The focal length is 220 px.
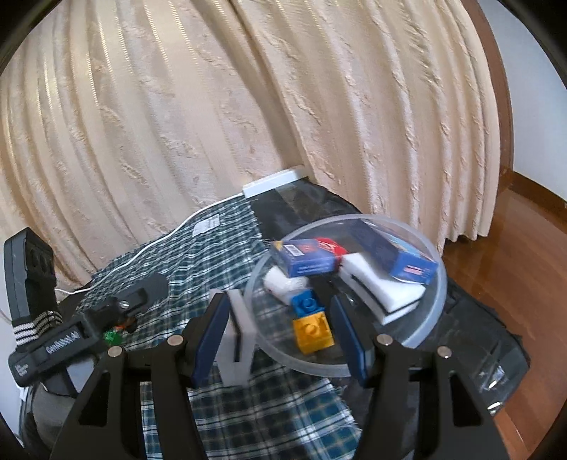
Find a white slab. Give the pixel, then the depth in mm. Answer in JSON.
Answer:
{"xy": [381, 288], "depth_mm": 176}

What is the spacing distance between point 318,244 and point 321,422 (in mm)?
208

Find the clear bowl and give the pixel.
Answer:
[434,308]

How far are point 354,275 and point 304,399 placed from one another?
0.13 metres

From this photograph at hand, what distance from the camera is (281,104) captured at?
1.524 ft

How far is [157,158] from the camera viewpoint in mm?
482

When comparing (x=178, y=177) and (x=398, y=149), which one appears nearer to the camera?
(x=178, y=177)

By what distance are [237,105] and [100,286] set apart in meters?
0.67

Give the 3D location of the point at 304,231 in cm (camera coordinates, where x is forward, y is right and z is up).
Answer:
(31.4, 3.7, 1.6)

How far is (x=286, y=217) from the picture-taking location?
431mm

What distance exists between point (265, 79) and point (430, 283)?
1.755 ft

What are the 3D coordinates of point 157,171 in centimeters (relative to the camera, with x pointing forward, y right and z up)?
(50.2, -32.9, 19.2)

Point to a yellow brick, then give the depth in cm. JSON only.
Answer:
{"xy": [314, 331], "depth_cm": 19.3}

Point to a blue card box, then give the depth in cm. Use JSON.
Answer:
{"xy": [305, 260], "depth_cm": 23.5}

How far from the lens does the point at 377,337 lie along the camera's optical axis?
0.08 meters

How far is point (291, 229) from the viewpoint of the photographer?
38.7 cm

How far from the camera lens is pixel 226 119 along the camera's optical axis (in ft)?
1.63

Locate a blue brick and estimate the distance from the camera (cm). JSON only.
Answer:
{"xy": [307, 303], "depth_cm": 22.2}

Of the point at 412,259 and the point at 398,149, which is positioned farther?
the point at 398,149

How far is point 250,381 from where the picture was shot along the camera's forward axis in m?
0.18

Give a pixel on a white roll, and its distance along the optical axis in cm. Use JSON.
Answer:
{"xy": [284, 285], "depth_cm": 23.6}

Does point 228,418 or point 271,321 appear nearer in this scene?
point 228,418

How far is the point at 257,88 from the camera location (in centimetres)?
45.6
